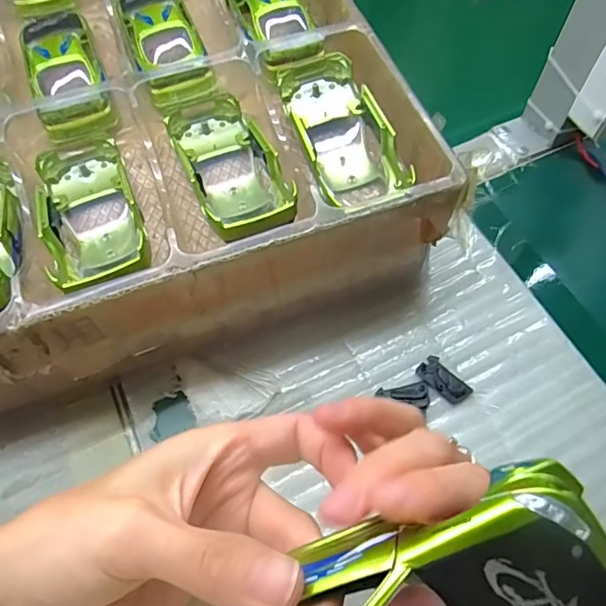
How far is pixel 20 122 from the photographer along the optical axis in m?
0.343

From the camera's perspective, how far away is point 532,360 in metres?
0.325

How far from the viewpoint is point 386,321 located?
1.122ft

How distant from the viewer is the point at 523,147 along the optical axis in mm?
414

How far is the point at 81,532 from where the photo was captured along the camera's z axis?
143 millimetres

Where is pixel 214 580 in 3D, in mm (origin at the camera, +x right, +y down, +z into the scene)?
(-23, 73, 131)

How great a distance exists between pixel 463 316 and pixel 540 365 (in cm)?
5.7

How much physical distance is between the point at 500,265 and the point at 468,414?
115 mm

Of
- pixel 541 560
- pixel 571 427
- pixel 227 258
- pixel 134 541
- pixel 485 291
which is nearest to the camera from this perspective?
pixel 541 560

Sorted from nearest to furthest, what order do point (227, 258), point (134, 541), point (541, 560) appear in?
1. point (541, 560)
2. point (134, 541)
3. point (227, 258)

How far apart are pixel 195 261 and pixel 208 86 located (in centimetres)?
16.9

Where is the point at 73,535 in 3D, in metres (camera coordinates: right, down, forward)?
(-0.065, 0.066, 0.143)

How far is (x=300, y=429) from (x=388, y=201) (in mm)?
142

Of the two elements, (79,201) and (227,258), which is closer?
(227,258)

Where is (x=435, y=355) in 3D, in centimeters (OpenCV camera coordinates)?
(8.7, 3.4, 32.9)

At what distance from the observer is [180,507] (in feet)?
0.518

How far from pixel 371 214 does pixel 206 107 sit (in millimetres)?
160

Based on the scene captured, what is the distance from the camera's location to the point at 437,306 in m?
0.346

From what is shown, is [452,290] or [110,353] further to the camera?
[452,290]

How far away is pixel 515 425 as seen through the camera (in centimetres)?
30.7

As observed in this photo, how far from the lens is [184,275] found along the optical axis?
256 mm

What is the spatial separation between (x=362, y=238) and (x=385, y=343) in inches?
3.50

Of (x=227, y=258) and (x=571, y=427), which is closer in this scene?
(x=227, y=258)
